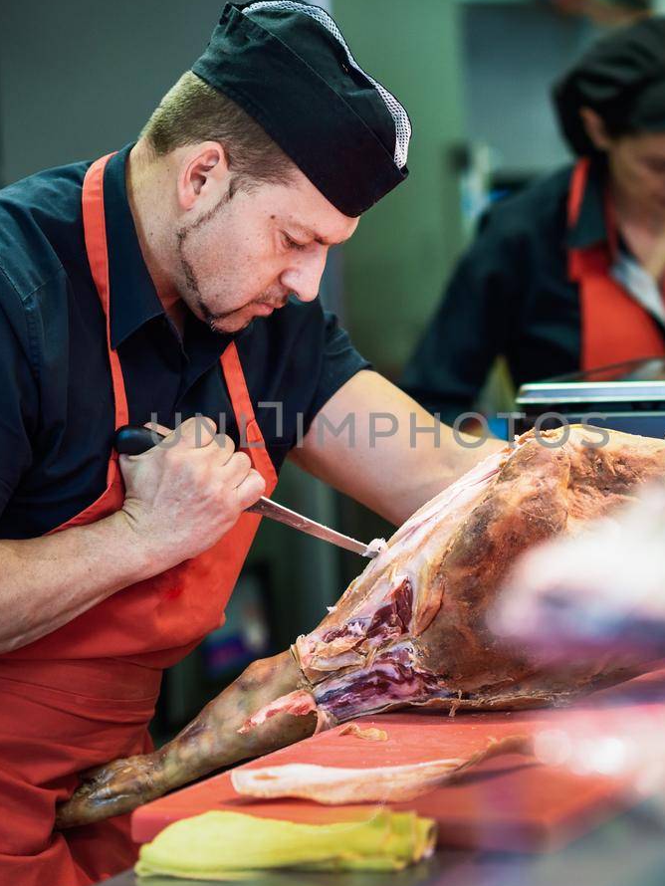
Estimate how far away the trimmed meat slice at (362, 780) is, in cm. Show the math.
Endpoints: (232, 787), (528, 752)
Actual span ≈ 26.9 cm
Span in the image = √((528 - 232)² + (787 - 752)²) = 298 px
Focal length ≈ 1640 px
Distance from the camera = focal length × actual span / span in the image = 1640 × 26.9 / 298 = 148.0 cm
